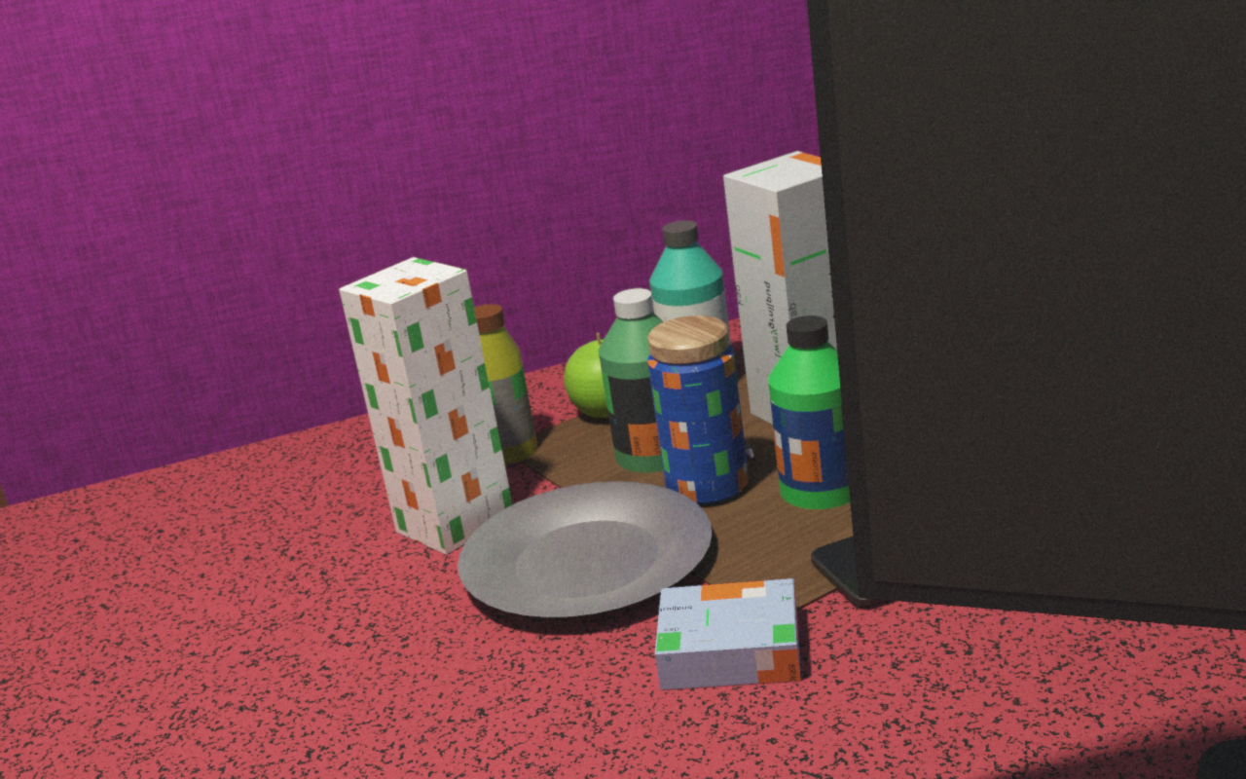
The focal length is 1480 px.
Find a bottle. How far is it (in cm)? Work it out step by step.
Position in the image: (506, 385)
Opposite edges: (492, 304), (522, 459)
Span in the image = sqrt((522 - 492)**2 + (459 - 304)**2) = 158 px
True span ~ 13.5 cm
Distance from the camera = focal length * true span / span in the image = 1480 * 13.5 / 158 = 126.5 cm
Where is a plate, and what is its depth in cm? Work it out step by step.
Position in the image: (584, 549)
Opposite edges: (459, 574), (710, 524)
Span in the image = sqrt((710 - 459)**2 + (574 - 524)**2) = 256 px
True span ~ 18.5 cm
Distance from the camera = focal length * true span / span in the image = 1480 * 18.5 / 256 = 107.0 cm
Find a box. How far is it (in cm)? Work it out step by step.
Position in the image: (727, 635)
Opposite edges: (656, 639), (798, 629)
Span in the image = sqrt((798 - 656)**2 + (639 - 629)**2) = 142 px
True span ~ 8.9 cm
Distance from the camera = focal length * true span / span in the image = 1480 * 8.9 / 142 = 92.8 cm
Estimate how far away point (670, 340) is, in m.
1.089
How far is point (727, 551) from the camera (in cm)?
106.8
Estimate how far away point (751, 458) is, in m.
1.183
